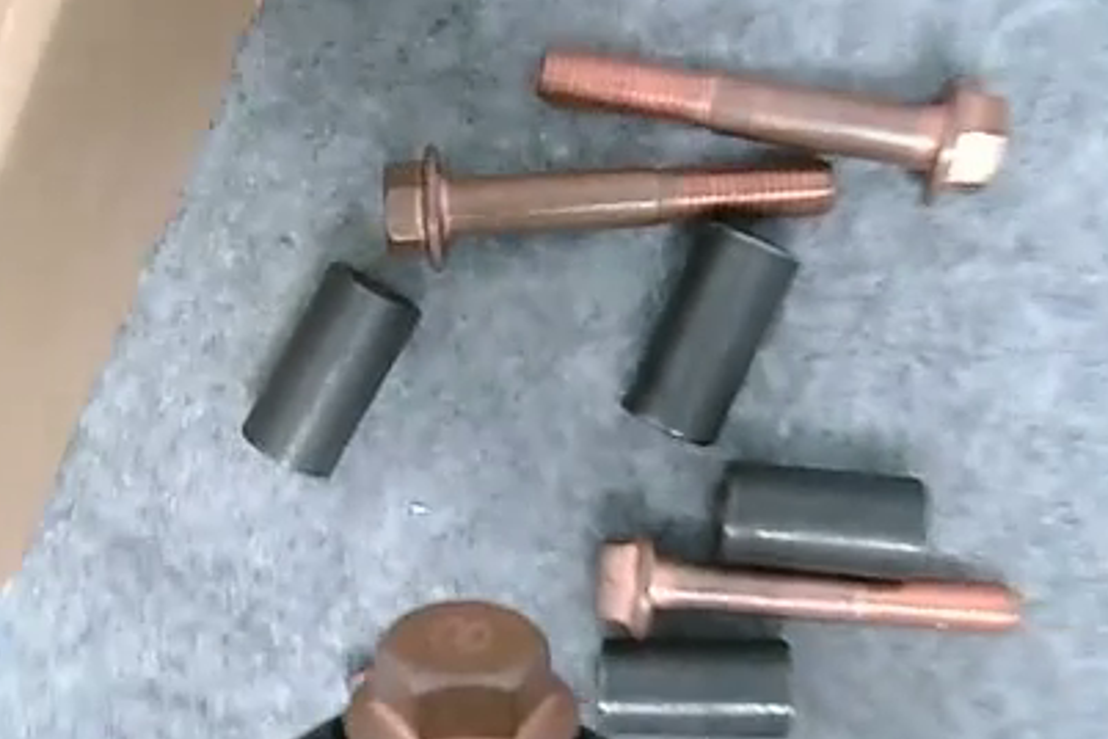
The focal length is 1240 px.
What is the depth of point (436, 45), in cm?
21.2
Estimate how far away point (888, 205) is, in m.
0.21
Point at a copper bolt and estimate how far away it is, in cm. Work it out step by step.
Position in the image: (949, 142)
Edge pixels: (619, 112), (1006, 142)
Size in pixels = √((1006 − 619)² + (142 − 112)²) = 388 px
Real size ≈ 6.1 cm
Depth = focal length × real size / size in pixels = 1240 × 6.1 / 388 = 19.5 cm
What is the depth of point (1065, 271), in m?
0.21
